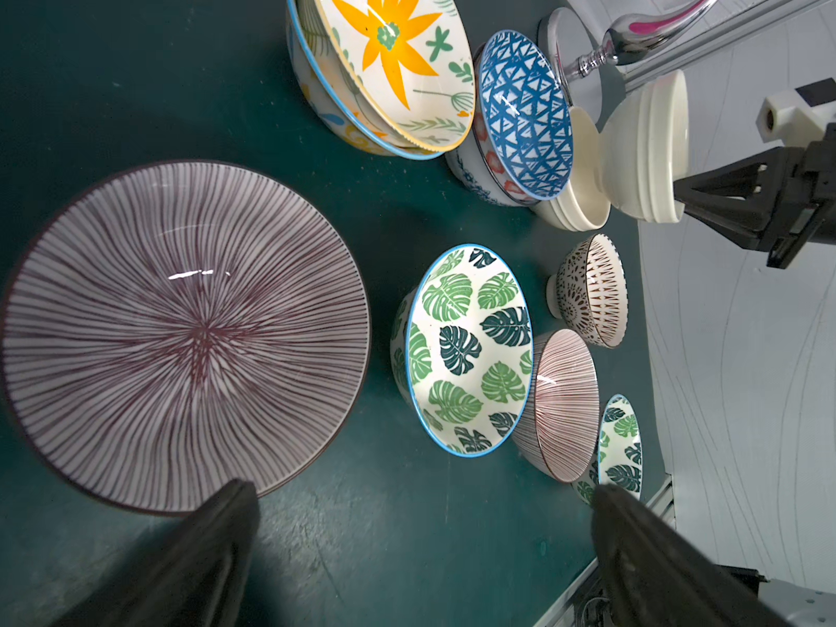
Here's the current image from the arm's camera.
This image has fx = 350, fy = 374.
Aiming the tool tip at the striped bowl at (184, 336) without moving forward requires 10 centimetres left and 1 centimetre up.
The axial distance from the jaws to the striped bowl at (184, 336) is 6 centimetres.
